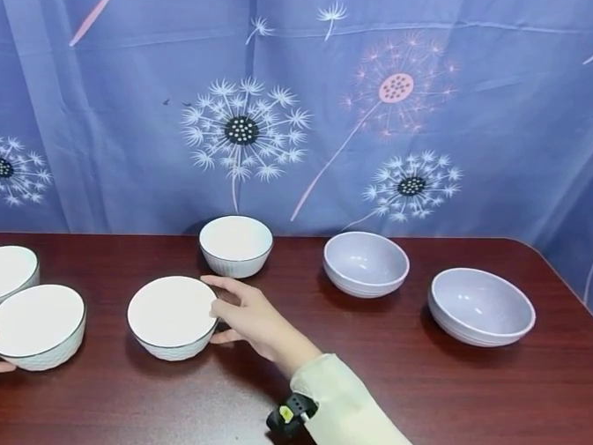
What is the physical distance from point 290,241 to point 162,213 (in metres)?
0.224

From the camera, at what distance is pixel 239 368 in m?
0.524

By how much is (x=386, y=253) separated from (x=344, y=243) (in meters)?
0.059

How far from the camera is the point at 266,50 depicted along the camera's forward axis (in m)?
0.492

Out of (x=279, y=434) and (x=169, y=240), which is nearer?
(x=279, y=434)

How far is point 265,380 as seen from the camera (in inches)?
20.34

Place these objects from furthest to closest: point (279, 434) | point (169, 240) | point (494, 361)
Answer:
1. point (169, 240)
2. point (494, 361)
3. point (279, 434)

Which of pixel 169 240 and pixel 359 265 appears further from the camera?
pixel 169 240

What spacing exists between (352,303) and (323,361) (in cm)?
20.9

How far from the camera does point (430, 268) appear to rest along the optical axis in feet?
2.317

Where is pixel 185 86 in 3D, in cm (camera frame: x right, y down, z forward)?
(-14.1, -19.6, 51.6)

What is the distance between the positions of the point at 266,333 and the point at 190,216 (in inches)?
11.66

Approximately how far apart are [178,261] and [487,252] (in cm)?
50.4

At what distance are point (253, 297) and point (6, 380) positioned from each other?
0.319 meters

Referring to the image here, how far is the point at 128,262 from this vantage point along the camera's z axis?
66.5 centimetres

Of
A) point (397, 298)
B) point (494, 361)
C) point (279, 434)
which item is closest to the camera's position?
point (279, 434)

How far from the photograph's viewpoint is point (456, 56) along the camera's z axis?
1.753 feet

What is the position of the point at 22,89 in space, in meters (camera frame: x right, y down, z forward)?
(-0.355, -0.193, 0.483)

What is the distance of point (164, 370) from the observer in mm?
505

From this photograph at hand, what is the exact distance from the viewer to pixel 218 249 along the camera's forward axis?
24.11 inches

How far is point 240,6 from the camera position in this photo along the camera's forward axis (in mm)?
460

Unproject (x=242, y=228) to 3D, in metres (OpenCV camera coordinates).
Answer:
(-0.080, 0.010, 0.622)
